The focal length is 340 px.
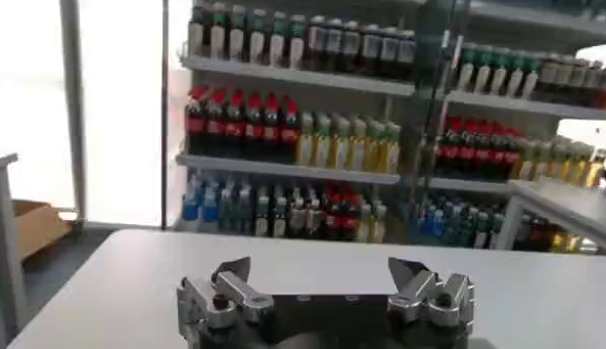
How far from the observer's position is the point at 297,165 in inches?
52.52

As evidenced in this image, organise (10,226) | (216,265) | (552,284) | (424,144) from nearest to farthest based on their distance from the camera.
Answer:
(216,265) < (552,284) < (10,226) < (424,144)

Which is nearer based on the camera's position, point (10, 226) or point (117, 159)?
point (10, 226)

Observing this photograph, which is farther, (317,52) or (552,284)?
(317,52)

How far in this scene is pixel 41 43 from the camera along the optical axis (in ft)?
5.51

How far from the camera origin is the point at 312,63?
1.29 metres

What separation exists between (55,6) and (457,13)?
181.5 cm

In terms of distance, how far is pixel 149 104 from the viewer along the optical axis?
1.80m

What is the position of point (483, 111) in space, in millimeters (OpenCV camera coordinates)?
(913, -320, 1706)

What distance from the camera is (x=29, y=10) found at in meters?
1.64

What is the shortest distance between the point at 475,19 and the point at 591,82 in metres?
0.56

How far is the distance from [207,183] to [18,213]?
1135 mm

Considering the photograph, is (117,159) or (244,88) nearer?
(244,88)

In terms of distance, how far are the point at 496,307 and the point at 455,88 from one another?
1.11m

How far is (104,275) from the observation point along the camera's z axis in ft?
1.42

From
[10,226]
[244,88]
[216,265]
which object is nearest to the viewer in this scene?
[216,265]

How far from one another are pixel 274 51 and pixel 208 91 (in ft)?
1.03

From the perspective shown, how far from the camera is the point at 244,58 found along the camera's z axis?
4.139 feet

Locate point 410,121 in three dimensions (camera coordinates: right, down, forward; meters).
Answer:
(0.428, -0.212, 1.353)

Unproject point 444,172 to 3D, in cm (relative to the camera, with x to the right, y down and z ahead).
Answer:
(60.3, -0.8, 144.4)

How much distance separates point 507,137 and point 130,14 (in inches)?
73.21

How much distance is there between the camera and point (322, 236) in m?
1.44

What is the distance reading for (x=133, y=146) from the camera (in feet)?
6.11
